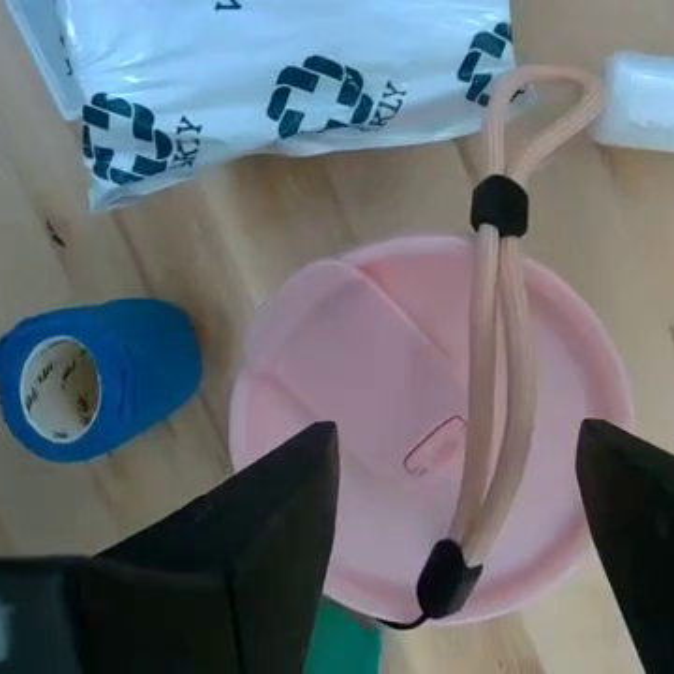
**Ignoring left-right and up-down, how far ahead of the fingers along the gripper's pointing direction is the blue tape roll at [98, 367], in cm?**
Approximately 6.0 centimetres.

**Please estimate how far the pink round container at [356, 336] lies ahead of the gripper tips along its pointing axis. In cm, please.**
Approximately 2.5 centimetres.

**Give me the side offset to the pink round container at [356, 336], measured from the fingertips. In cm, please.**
2.1 centimetres left.

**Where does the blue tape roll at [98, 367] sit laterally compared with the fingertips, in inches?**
3.8 inches left.

